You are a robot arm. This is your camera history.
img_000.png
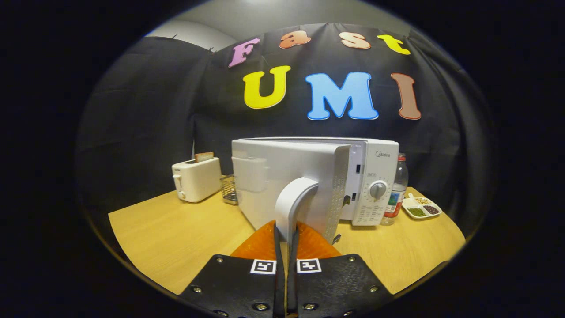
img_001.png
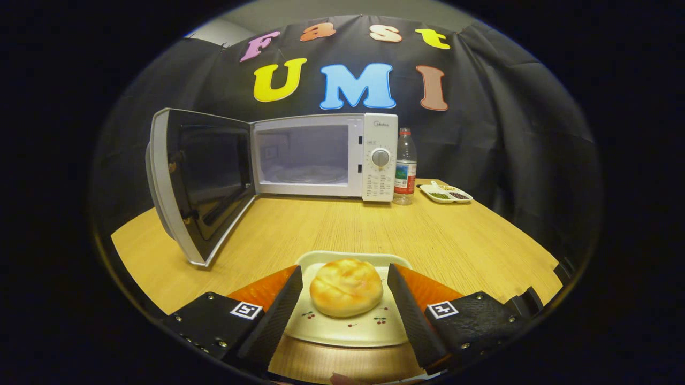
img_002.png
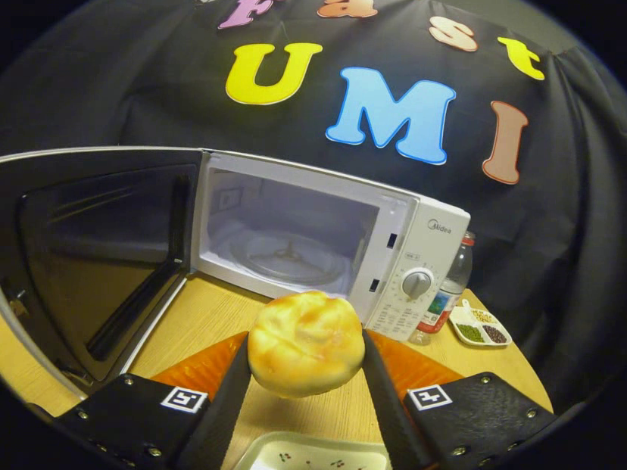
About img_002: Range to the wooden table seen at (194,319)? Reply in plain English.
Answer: Maybe 30.3 centimeters.
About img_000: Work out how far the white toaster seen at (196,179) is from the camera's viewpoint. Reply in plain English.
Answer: Close to 46.4 centimeters.
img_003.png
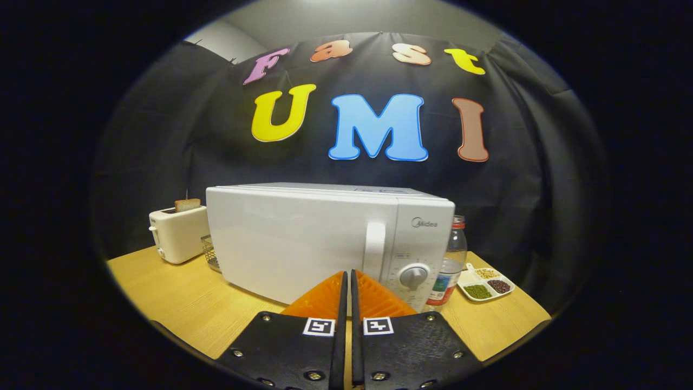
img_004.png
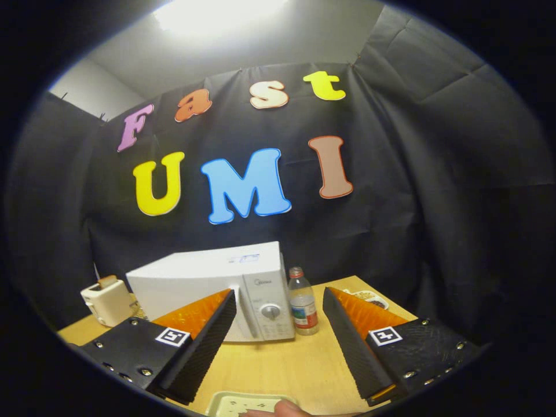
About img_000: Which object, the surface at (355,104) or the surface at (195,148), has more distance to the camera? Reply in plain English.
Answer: The surface at (195,148), by depth.
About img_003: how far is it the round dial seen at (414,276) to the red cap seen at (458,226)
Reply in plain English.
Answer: Around 10.5 centimeters, point to point.
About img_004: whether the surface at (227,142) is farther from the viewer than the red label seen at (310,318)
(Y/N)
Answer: Y
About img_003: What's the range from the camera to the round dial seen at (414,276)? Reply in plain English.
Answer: I'd estimate 19.7 centimeters.
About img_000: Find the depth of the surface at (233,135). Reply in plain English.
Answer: Looks like 82.9 centimeters.
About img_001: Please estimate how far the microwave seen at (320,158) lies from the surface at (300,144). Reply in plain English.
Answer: Straight line: 6.9 centimeters.
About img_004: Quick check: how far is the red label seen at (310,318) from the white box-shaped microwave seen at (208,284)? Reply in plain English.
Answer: Best guess: 24.5 centimeters.
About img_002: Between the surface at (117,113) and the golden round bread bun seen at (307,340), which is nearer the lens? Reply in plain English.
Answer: The golden round bread bun seen at (307,340) sits closer.
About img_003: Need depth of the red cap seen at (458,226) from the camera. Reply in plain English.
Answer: I'd estimate 22.2 centimeters.
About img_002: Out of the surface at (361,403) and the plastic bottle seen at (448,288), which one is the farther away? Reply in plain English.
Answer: the plastic bottle seen at (448,288)
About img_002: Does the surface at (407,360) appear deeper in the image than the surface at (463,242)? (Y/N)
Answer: N
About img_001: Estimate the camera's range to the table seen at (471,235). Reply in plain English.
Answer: Close to 28.7 centimeters.
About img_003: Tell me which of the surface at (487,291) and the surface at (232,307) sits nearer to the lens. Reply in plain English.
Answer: That would be the surface at (232,307).
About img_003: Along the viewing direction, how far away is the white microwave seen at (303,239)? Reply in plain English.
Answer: It's 21.0 centimeters away.
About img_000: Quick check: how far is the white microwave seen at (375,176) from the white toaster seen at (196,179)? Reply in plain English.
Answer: About 56.0 centimeters.
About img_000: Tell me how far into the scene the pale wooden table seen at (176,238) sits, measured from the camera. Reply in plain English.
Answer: Looks like 24.1 centimeters.
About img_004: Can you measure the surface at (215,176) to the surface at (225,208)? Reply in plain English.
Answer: About 16.2 centimeters apart.
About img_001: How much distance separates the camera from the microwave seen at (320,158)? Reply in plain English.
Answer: 44.8 centimeters, roughly.
